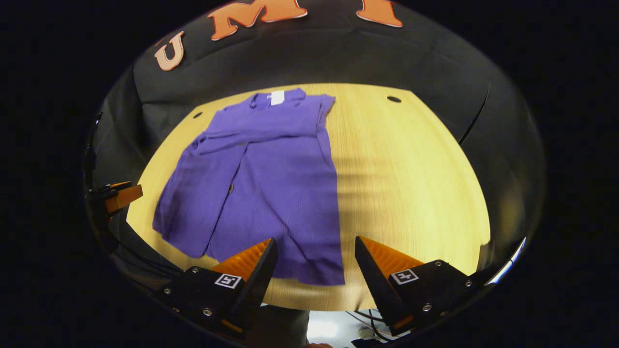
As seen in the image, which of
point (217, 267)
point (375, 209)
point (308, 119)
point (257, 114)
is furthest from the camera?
point (257, 114)

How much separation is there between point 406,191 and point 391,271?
0.19 m

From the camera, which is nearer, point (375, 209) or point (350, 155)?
point (375, 209)

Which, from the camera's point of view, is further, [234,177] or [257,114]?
[257,114]

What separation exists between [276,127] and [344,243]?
11.85 inches

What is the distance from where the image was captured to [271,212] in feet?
0.73

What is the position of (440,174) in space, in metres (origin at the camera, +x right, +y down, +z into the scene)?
(0.264, -0.009, 0.234)

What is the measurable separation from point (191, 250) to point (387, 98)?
70.4cm

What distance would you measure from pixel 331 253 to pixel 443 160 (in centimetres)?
32.3

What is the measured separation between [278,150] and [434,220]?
1.049ft

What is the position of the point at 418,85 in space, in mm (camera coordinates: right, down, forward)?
(462, -455, 422)

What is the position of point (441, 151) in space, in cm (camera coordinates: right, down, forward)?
(31.3, -7.4, 26.9)

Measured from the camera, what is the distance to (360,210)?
217 mm

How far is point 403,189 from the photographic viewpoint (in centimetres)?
22.7

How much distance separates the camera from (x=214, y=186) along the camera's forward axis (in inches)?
9.99

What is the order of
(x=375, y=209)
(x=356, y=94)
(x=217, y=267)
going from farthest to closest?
(x=356, y=94) → (x=375, y=209) → (x=217, y=267)

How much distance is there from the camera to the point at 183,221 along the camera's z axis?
212 millimetres

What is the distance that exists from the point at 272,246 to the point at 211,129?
17.21 inches

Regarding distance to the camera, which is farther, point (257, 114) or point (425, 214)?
point (257, 114)

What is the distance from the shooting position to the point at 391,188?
0.757ft

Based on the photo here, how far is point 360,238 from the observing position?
5.34 inches

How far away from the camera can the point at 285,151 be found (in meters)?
0.29

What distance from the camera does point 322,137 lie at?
0.30m
